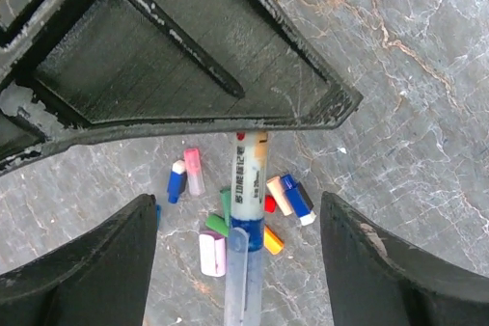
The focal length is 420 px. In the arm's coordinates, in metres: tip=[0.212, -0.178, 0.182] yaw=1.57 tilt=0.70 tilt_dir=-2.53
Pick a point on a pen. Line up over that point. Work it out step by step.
Pen: at (248, 193)
Spot straight below the gripper: (237, 201)
Offset right in the picture ≈ 0.008 m
Offset up in the picture ≈ 0.009 m
Picture right, in the arm's axes = (cos(yaw), sin(yaw)) = (cos(1.57), sin(1.57)) = (0.001, 1.000)
Picture up, in the arm's axes = (-sin(yaw), cos(yaw)) = (-1.000, 0.001)
Move = offset right × picture right + offset up × picture up = 0.008 × (0.001, 1.000) + 0.009 × (-1.000, 0.001) = (-0.009, 0.008) m
New position = tip + move = (0.212, -0.178) + (-0.009, 0.008) = (0.203, -0.170) m
Distance to move = √((-0.009)² + 0.008²) = 0.012 m
Lined up before moving (within 0.02 m)? 0.012 < 0.02, so yes
